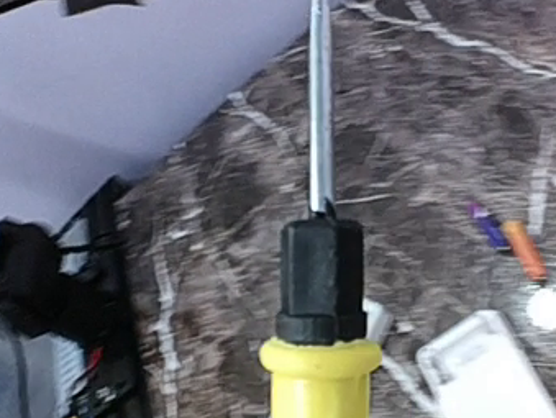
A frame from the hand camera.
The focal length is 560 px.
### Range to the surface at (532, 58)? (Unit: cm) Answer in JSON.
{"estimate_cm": 39.3}

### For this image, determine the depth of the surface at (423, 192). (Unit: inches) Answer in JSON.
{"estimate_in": 15.5}

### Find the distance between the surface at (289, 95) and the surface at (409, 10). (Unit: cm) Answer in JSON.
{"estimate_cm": 14.4}

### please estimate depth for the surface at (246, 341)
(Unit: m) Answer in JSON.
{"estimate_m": 0.423}

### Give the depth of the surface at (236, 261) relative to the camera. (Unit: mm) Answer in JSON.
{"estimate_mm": 476}

